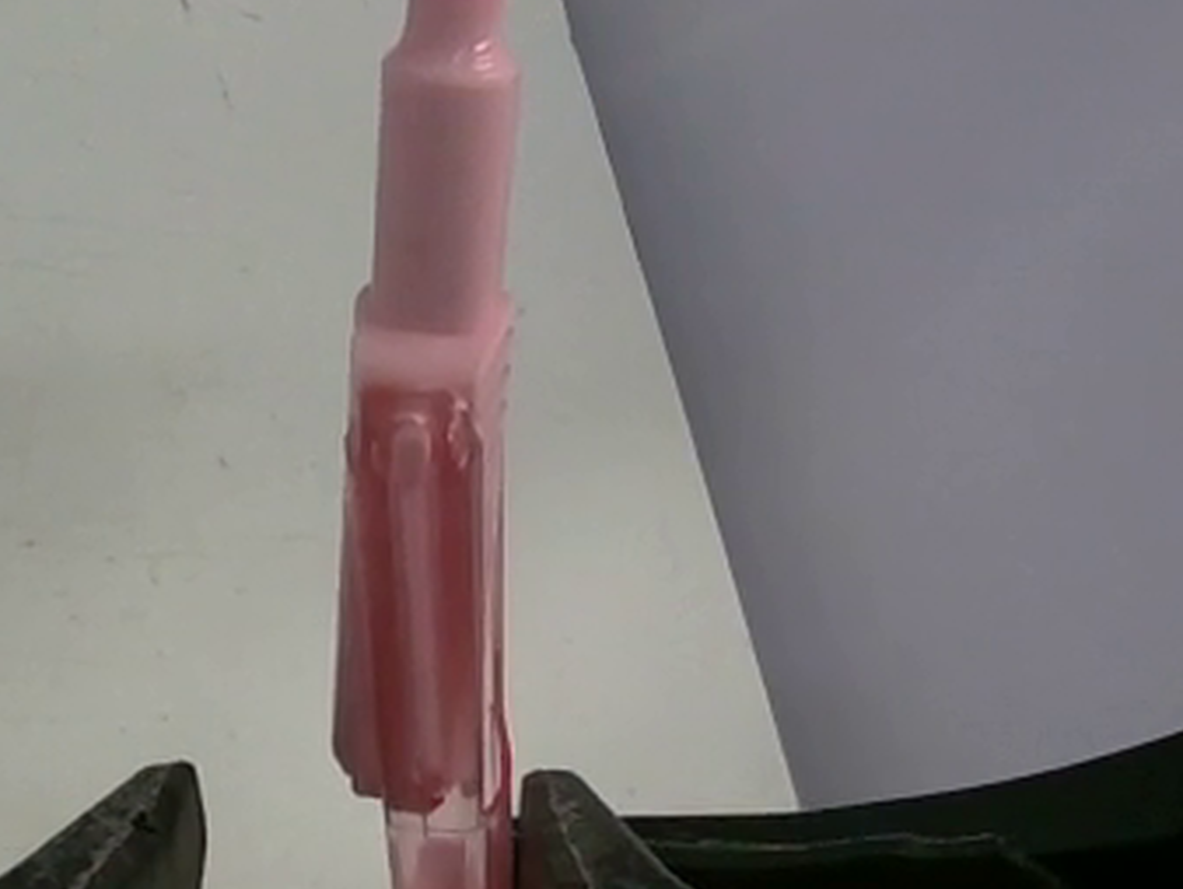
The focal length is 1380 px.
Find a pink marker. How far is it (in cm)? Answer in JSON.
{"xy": [418, 579], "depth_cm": 11.7}
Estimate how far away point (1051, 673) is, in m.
0.646
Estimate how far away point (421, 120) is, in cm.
10.3
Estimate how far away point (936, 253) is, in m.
0.639
